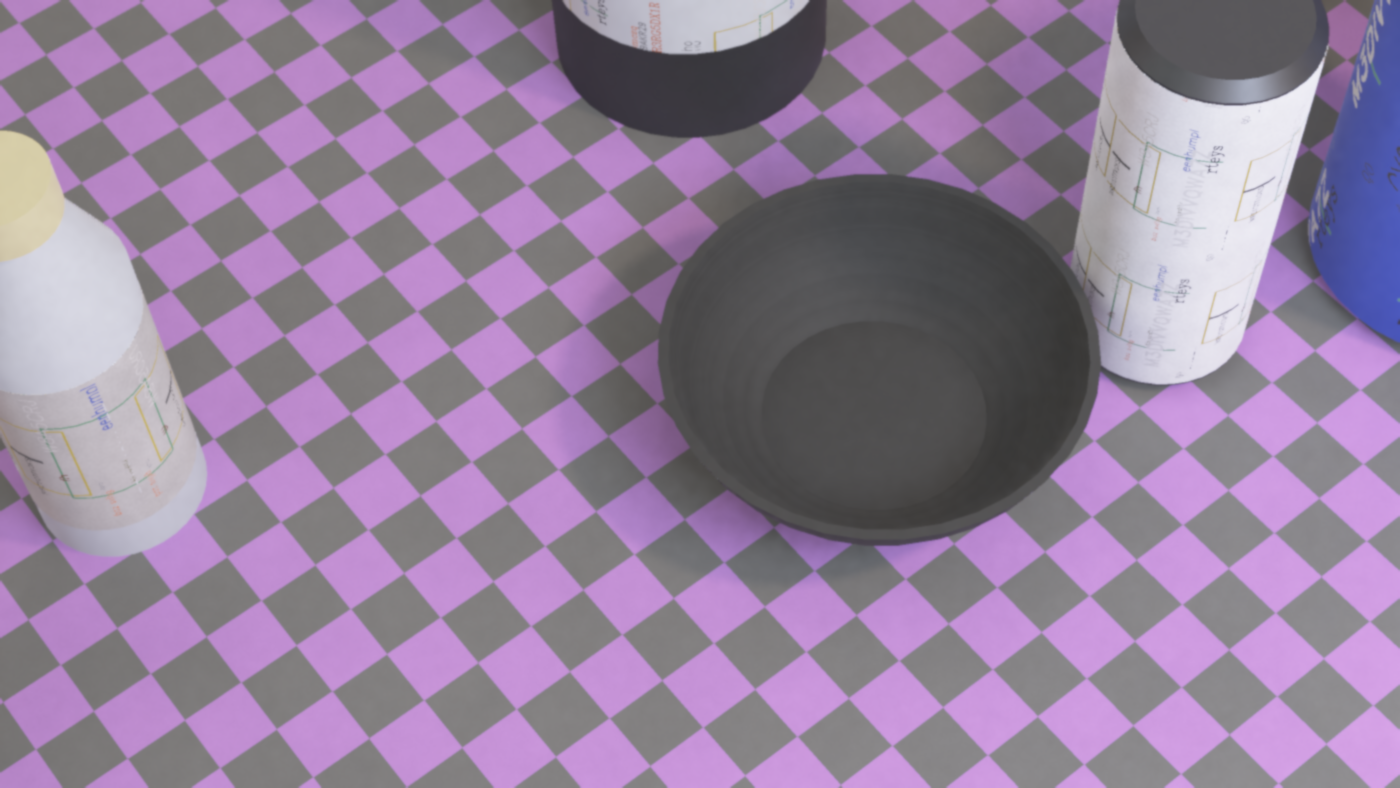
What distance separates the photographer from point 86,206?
73.8cm

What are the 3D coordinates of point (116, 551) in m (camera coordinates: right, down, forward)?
(-0.164, 0.044, 0.667)

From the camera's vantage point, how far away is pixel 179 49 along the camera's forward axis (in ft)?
2.54

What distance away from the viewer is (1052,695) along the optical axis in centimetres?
63.8

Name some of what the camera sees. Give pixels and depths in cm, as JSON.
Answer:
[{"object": "bowl", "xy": [879, 358], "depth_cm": 69.5}]

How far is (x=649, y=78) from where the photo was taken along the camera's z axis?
2.381 feet

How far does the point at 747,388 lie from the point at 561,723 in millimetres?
114

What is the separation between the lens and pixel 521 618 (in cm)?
65.5

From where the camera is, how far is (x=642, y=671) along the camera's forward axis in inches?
25.41

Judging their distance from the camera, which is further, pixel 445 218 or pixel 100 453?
pixel 445 218

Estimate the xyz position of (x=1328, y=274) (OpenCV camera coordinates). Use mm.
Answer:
(186, -35, 700)

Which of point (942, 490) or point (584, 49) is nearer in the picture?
point (942, 490)

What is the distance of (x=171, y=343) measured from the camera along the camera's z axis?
0.71m

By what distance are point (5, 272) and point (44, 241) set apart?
0.01 meters

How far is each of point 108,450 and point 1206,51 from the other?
0.30 m

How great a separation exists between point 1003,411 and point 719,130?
13.7 cm

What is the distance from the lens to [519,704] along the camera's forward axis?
64.1cm

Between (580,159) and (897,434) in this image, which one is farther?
(580,159)
